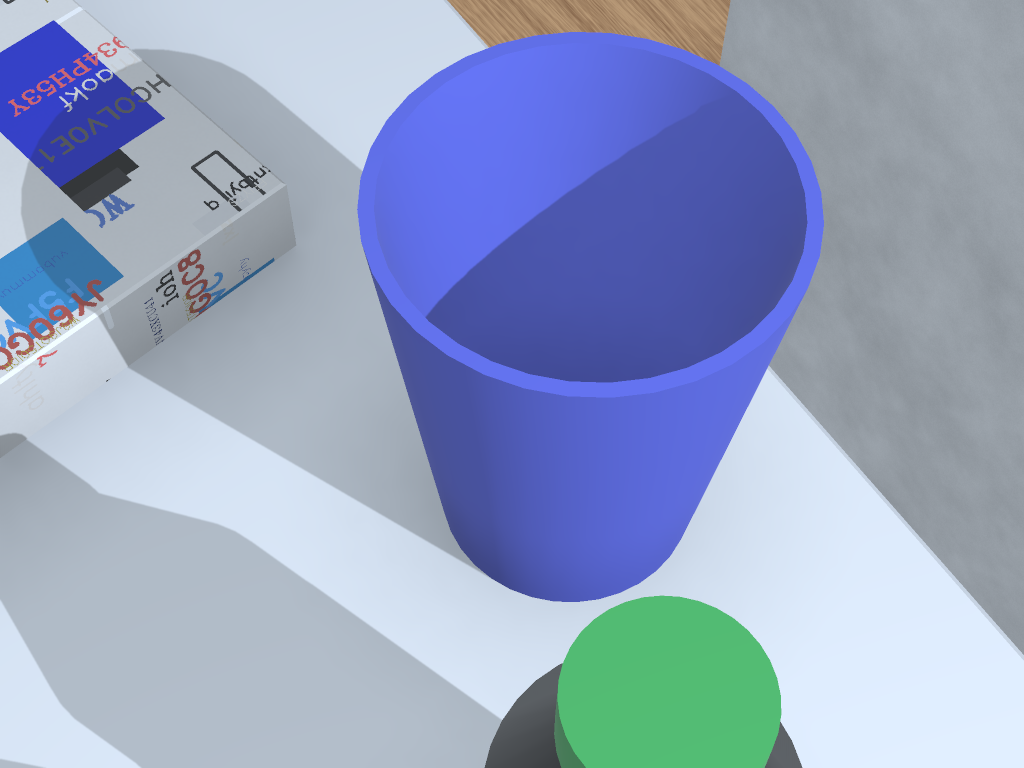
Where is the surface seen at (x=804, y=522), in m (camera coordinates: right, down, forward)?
(0.068, 0.032, 0.383)

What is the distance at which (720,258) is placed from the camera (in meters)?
0.340

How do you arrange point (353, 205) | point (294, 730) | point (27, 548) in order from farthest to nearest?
point (353, 205) → point (27, 548) → point (294, 730)

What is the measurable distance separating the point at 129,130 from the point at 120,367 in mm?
60

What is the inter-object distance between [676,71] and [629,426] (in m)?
0.076

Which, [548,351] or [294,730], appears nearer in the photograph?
[294,730]

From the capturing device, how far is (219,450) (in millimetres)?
392

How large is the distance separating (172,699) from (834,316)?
75.6cm

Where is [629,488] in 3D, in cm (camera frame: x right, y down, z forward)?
(2.2, 2.0, 31.3)

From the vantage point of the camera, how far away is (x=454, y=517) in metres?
0.360

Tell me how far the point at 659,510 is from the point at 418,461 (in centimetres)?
7.9

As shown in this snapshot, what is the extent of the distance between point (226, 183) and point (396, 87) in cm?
7.3

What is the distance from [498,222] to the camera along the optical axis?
0.350 m

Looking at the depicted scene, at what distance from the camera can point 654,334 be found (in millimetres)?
374

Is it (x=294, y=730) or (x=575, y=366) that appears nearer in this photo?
(x=294, y=730)

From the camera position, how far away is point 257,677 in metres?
0.361

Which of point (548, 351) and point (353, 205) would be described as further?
point (353, 205)

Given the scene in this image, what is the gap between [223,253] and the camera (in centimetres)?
40.3

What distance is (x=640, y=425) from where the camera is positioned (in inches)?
11.28

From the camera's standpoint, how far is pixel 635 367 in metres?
0.386

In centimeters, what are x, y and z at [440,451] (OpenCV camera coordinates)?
(-1.4, 1.4, 32.8)

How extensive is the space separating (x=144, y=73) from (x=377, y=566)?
14.5 cm

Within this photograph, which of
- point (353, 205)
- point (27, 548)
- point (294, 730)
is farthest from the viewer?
point (353, 205)
